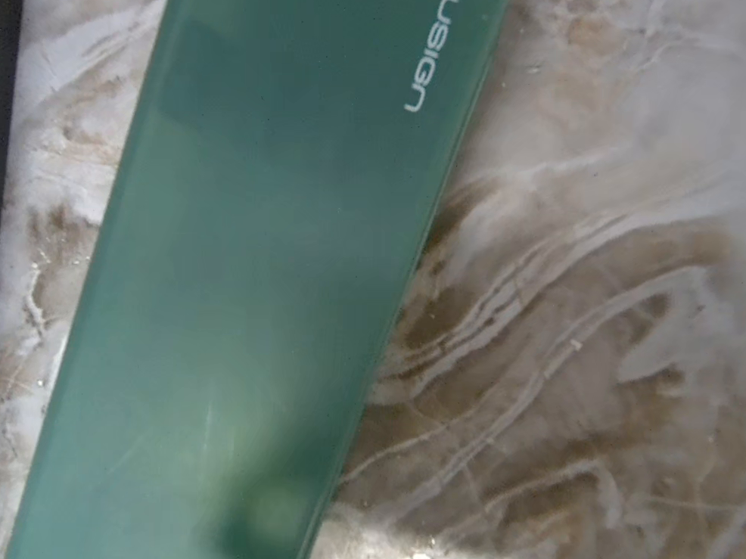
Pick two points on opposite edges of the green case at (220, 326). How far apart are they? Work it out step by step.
Actual size ≈ 6.9 cm
Edge pixels: (85, 285), (374, 373)
Size in pixels = √((374 − 85)² + (373 − 285)²) = 302 px
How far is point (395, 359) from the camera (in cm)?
13.2
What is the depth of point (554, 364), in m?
0.126
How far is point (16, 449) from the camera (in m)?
0.151
